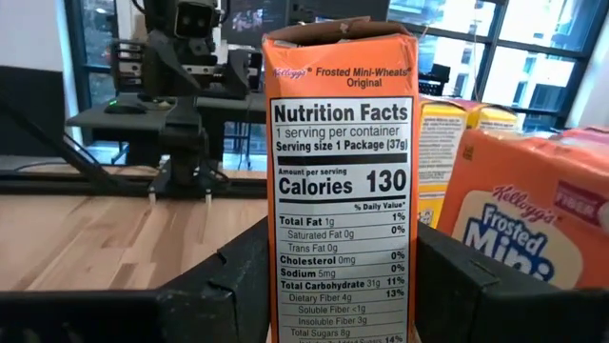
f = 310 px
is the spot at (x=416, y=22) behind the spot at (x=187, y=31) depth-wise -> Yep
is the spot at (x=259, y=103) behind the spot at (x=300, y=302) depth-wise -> Yep
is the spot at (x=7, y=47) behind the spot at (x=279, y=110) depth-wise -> Yep
